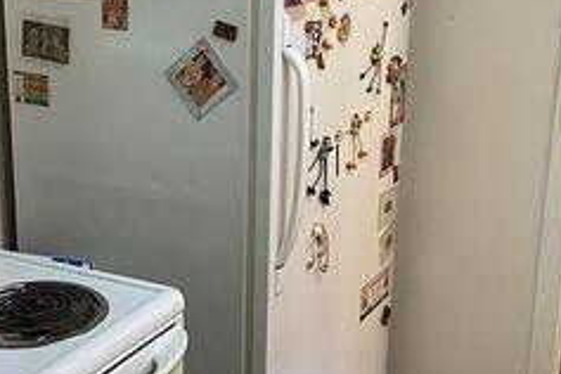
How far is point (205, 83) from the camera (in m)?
1.83
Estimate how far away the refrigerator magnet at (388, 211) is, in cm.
253.5
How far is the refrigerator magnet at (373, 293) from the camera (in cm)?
252.6
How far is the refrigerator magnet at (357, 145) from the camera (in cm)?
221.7
